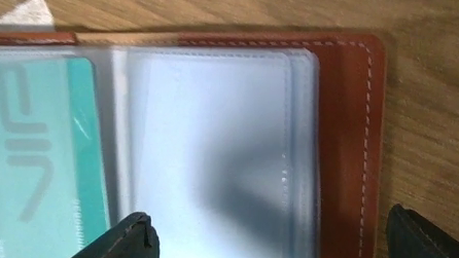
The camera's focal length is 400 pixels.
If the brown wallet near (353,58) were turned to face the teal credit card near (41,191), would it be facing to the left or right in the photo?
Left.
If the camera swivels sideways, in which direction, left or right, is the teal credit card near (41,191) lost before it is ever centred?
Right.
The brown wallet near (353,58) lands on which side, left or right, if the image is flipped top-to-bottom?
Right.
